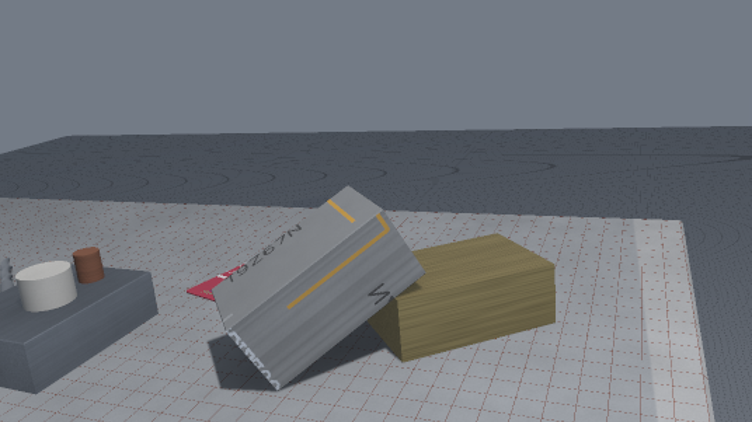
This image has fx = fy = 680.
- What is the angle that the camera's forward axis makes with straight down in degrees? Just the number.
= 73
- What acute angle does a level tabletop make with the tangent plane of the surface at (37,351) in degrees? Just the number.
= 90
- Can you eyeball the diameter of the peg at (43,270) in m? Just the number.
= 0.025
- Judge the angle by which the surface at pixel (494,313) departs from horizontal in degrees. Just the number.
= 90
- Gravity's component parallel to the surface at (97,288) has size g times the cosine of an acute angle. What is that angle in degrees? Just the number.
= 88
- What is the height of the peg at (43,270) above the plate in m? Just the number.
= 0.016
